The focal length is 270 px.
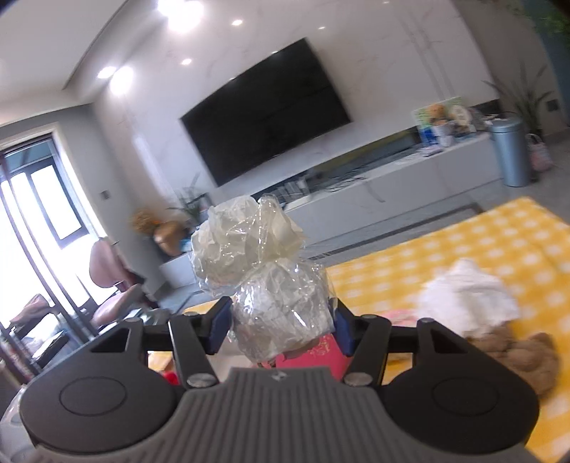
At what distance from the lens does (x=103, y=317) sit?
1464 millimetres

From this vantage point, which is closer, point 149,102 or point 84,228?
point 149,102

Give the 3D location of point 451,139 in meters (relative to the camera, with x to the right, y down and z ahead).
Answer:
(1.106, -0.652, 1.394)

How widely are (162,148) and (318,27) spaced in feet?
5.513

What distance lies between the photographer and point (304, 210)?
1825mm

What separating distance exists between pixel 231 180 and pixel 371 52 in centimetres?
147.9

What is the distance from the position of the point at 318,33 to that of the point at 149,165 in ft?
6.294

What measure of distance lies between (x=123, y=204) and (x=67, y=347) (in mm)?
1582

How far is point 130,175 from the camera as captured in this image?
2.451m

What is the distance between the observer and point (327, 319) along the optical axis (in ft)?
0.349

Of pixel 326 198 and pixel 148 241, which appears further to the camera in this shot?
pixel 148 241

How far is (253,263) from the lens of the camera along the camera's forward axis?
122 mm

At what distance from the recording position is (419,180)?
1496 mm

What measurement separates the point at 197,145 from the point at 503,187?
2231 mm

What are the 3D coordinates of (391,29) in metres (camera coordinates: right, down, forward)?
(0.748, -1.423, 1.270)

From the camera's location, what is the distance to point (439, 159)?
4.575 feet

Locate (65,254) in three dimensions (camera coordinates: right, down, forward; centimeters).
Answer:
(-278.1, 20.1, 260.6)

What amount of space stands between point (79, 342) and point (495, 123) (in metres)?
3.526

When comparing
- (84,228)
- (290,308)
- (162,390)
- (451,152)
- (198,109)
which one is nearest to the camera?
(162,390)

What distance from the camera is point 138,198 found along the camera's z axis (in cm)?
256.0

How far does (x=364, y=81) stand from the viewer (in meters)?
1.521

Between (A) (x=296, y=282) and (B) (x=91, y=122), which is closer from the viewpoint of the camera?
(A) (x=296, y=282)

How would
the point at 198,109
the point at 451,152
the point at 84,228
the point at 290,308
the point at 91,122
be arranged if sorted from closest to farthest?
1. the point at 290,308
2. the point at 451,152
3. the point at 198,109
4. the point at 91,122
5. the point at 84,228
